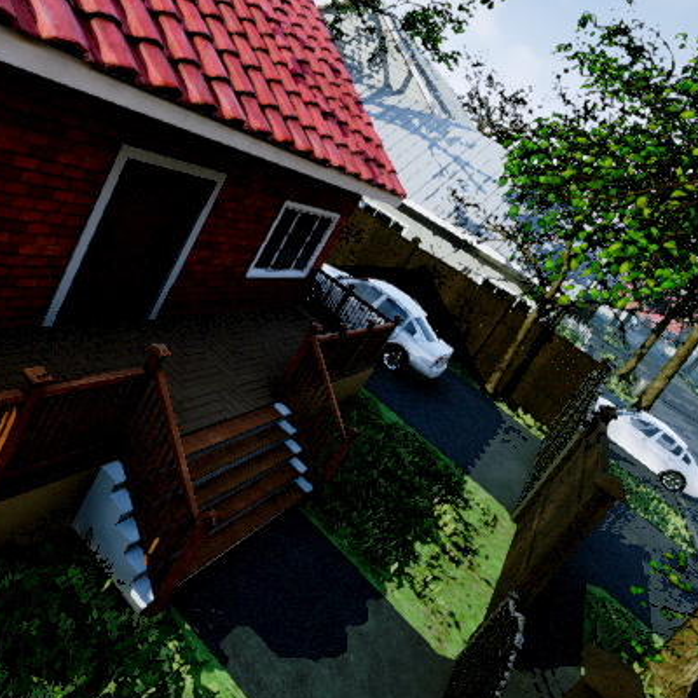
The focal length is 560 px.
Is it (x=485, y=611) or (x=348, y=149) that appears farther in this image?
(x=348, y=149)

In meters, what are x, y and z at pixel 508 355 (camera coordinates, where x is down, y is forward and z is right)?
(0.06, 15.98, 4.39)

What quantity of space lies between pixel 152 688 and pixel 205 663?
0.50 m

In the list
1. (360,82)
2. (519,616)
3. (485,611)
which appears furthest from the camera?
(360,82)

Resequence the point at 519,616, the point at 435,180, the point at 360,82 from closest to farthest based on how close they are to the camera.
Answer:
the point at 519,616
the point at 435,180
the point at 360,82

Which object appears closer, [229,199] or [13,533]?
[13,533]

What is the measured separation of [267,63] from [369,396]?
6684mm

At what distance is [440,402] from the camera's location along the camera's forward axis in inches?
532

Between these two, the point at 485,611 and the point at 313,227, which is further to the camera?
the point at 313,227

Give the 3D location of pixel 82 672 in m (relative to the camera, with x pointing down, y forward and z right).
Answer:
(2.29, 4.18, -1.92)

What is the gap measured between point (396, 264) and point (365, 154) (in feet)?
28.5

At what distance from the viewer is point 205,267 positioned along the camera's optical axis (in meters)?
7.78

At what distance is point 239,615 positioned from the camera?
542 cm

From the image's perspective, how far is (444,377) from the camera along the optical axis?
1534 centimetres

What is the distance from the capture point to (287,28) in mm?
8205

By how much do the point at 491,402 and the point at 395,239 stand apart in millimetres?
5758

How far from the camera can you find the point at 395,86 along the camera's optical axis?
2193cm

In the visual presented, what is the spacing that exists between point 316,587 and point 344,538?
1.03 m

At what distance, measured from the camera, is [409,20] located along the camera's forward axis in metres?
20.6

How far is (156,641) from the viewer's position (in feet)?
15.6

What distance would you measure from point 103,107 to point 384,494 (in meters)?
6.44

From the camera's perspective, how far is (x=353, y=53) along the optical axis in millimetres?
22471

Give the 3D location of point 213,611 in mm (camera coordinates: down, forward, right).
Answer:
(2330, 5281, -1241)
